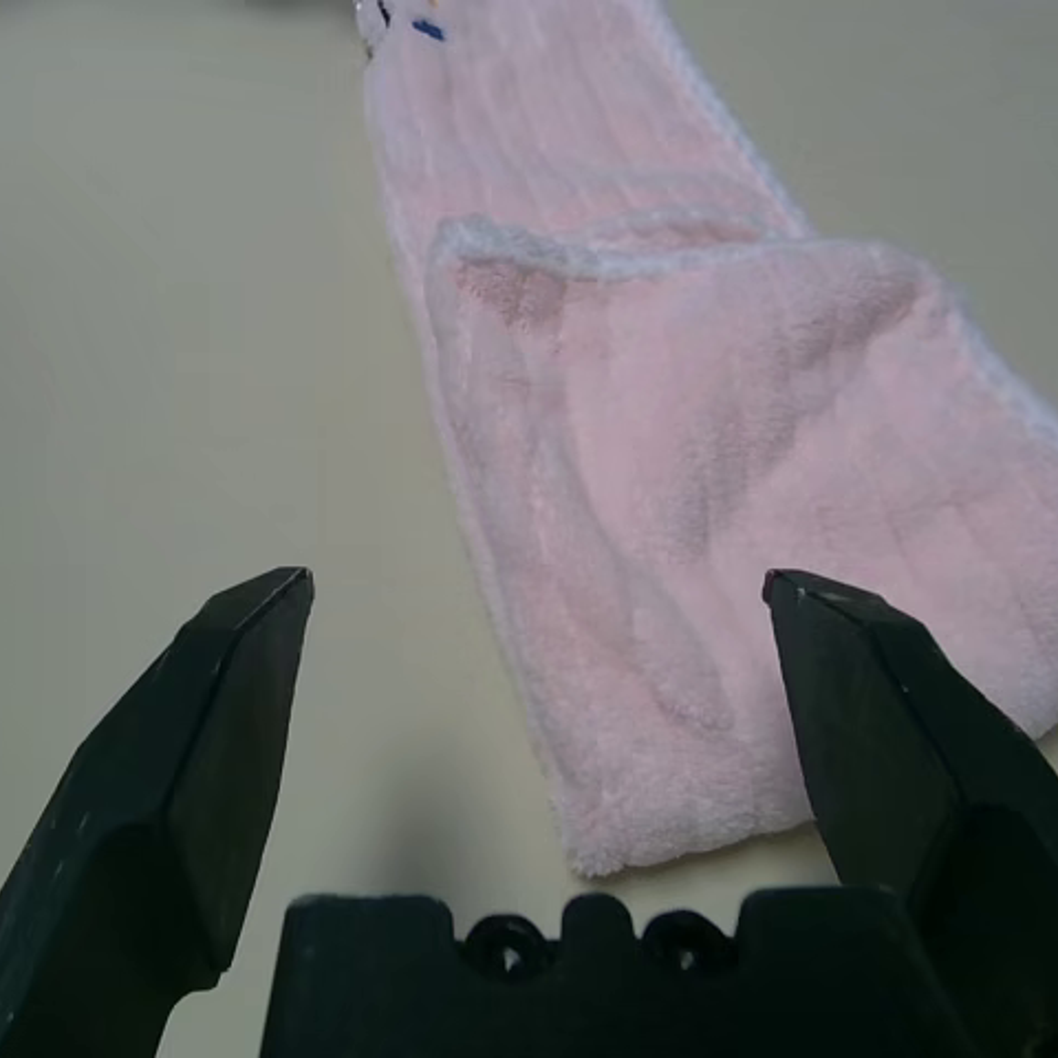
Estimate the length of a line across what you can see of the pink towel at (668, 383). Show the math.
True size ≈ 13.2 cm
Endpoints: (447, 455), (950, 293)
Apparent size = √((950 − 447)² + (455 − 293)²) = 528 px
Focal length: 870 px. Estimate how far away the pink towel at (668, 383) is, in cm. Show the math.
Depth = focal length × true size / apparent size = 870 × 13.2 / 528 = 21.8 cm
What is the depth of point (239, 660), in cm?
9.7
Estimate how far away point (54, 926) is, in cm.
6.6
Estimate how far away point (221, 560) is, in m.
0.190
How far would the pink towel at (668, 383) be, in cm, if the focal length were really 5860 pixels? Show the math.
Depth = focal length × true size / apparent size = 5860 × 13.2 / 528 = 146.5 cm
